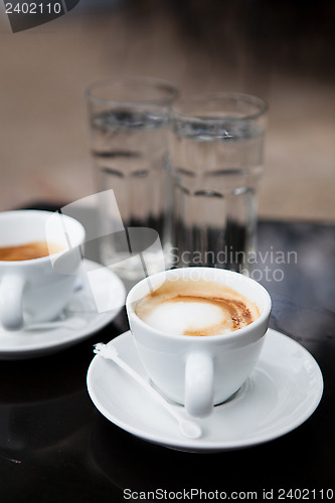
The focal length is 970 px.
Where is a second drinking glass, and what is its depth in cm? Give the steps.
Location: (217, 179)
Edges: (213, 266), (219, 93)
Apparent size = sqrt((219 - 213)**2 + (266 - 93)**2) = 173 px
True size ~ 13.2 cm
Depth = focal length * true size / apparent size = 970 * 13.2 / 173 = 74.0 cm
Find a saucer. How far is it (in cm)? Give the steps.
Location: (230, 420)
Edges: (94, 403), (321, 395)
Apparent size = sqrt((321 - 94)**2 + (403 - 395)**2) = 227 px
True size ~ 12.3 cm
Depth = focal length * true size / apparent size = 970 * 12.3 / 227 = 52.6 cm
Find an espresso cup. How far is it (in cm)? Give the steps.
Location: (198, 354)
Edges: (180, 403), (220, 269)
Apparent size = sqrt((220 - 180)**2 + (403 - 269)**2) = 140 px
True size ~ 7.4 cm
Depth = focal length * true size / apparent size = 970 * 7.4 / 140 = 51.3 cm
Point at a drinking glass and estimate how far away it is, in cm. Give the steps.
Location: (132, 170)
Edges: (128, 79), (138, 277)
Apparent size = sqrt((138 - 128)**2 + (277 - 79)**2) = 198 px
True size ~ 15.8 cm
Depth = focal length * true size / apparent size = 970 * 15.8 / 198 = 77.4 cm
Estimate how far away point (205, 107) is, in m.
0.733
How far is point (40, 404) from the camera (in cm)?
55.3
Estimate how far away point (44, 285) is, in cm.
60.0
